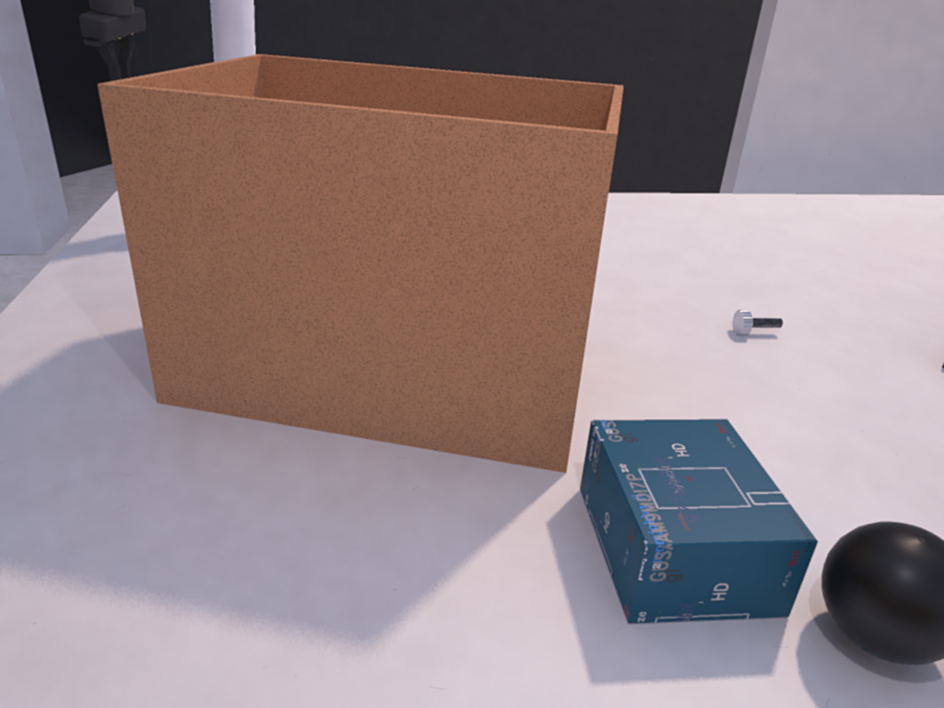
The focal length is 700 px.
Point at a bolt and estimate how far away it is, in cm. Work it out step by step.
Location: (747, 323)
Endpoints: (732, 322), (783, 322)
Size in the image = 783 - 732 = 51 px
Real size: about 4.8 cm
Distance = focal length * real size / size in the image = 700 * 4.8 / 51 = 65.9 cm
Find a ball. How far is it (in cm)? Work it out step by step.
Location: (889, 591)
Endpoints: (882, 522), (882, 659)
Size in the image = 659 - 522 = 137 px
Real size: about 6.3 cm
Distance = focal length * real size / size in the image = 700 * 6.3 / 137 = 32.2 cm
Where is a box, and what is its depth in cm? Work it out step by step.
Location: (691, 522)
Endpoints: (591, 523), (798, 514)
Size in the image = sqrt((798 - 591)^2 + (523 - 514)^2) = 207 px
Real size: about 11.2 cm
Distance = focal length * real size / size in the image = 700 * 11.2 / 207 = 37.9 cm
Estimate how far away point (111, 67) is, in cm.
108.9
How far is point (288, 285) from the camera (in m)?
0.45
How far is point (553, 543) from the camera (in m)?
0.41
